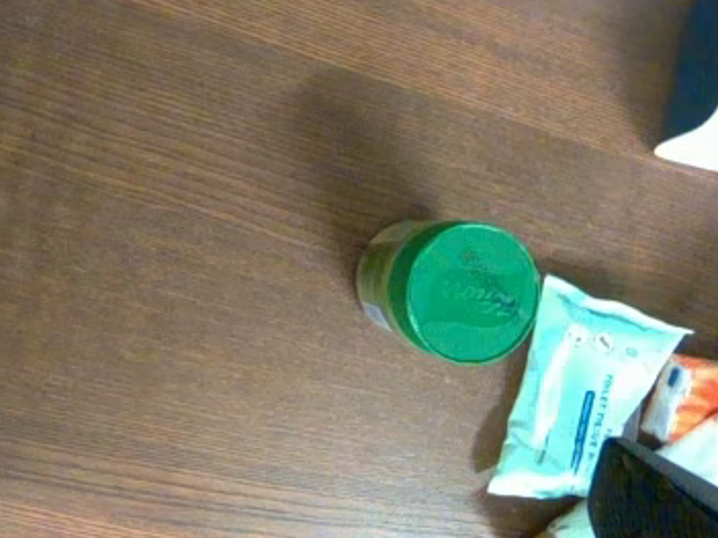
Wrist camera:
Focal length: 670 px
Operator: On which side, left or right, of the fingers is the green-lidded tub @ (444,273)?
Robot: right
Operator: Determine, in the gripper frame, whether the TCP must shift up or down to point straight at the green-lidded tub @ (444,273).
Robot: down
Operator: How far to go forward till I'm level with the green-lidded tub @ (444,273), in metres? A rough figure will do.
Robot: 0.19
